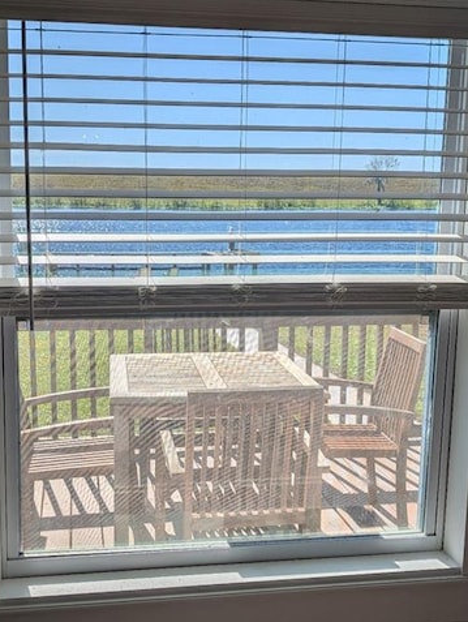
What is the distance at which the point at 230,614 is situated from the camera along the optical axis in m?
2.00

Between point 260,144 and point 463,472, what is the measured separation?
3.53ft

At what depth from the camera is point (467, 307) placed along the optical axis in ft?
6.74

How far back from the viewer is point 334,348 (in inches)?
81.6

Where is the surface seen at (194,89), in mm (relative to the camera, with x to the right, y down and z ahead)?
(-99, -555, 1864)

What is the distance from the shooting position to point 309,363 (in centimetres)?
206

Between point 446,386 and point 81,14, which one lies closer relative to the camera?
point 81,14

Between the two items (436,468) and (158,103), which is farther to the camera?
(436,468)

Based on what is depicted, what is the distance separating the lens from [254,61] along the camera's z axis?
74.6 inches

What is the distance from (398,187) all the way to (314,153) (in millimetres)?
251

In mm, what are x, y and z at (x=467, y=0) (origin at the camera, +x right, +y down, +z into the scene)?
(589, -785, 1923)

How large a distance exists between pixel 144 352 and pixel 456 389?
894 mm

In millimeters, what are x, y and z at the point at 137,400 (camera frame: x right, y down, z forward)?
(-261, 243, 1982)

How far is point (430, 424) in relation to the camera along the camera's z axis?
2.16 metres

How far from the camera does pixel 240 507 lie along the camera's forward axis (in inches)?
82.1

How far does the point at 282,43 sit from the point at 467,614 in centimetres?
166

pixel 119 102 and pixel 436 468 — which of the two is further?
pixel 436 468

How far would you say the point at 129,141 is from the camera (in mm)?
1842

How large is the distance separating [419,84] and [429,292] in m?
0.55

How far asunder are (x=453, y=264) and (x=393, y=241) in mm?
190

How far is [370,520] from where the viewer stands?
7.13ft
